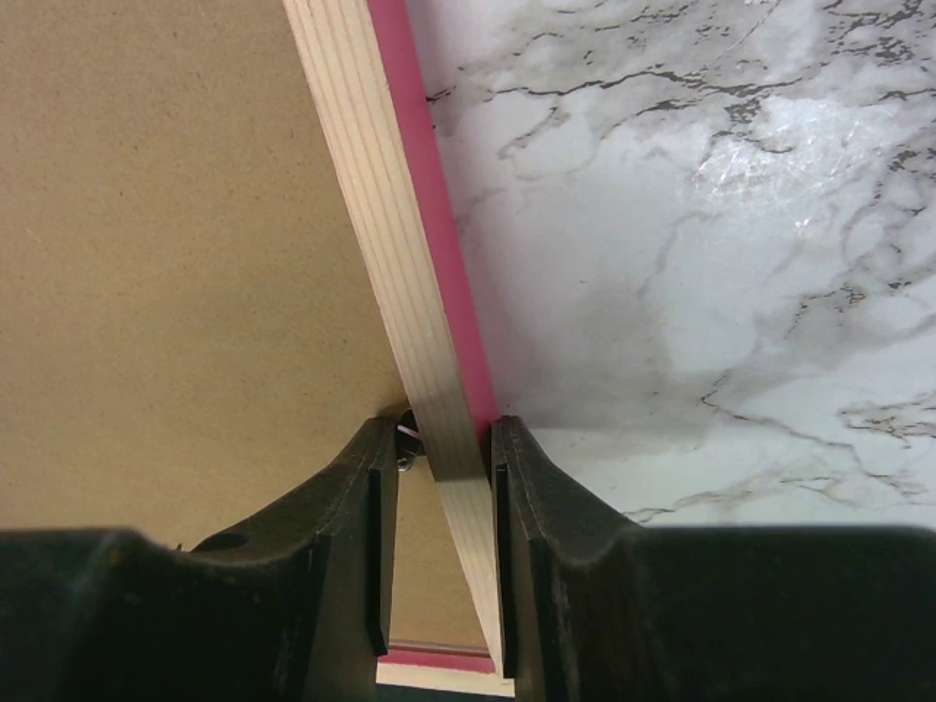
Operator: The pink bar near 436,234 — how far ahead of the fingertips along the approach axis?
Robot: It's 1.6cm.
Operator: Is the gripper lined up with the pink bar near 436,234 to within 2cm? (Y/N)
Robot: N
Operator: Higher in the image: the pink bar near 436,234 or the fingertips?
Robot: The pink bar near 436,234 is higher in the image.
